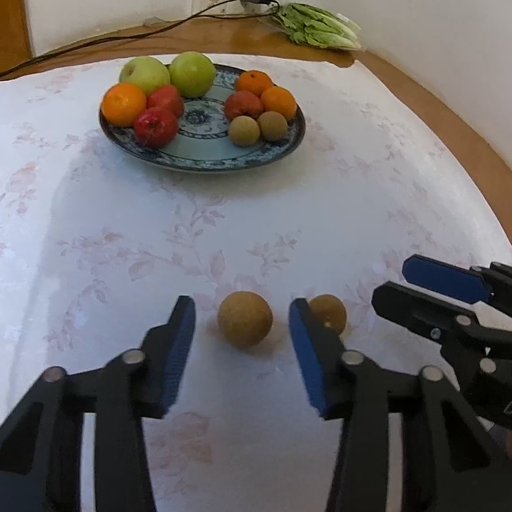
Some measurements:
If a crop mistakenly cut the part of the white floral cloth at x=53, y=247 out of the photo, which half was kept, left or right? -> right
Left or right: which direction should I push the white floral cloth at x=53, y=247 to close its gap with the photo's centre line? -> right
